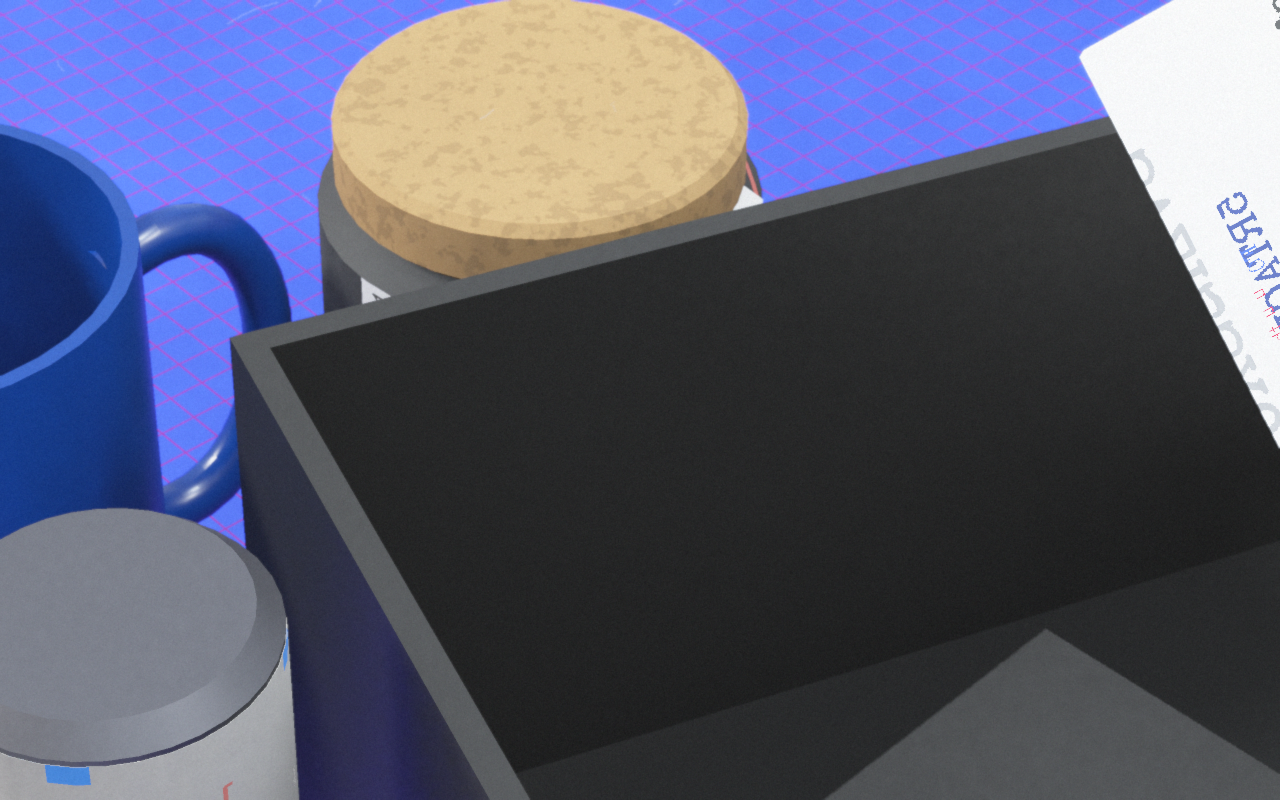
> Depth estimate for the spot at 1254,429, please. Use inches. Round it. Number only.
27
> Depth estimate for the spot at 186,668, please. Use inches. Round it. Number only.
19
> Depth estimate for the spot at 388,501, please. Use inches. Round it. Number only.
23
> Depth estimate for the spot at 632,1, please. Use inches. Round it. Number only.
34
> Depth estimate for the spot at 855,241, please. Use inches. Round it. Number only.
24
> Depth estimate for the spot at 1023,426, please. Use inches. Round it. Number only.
25
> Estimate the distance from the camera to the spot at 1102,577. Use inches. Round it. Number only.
27
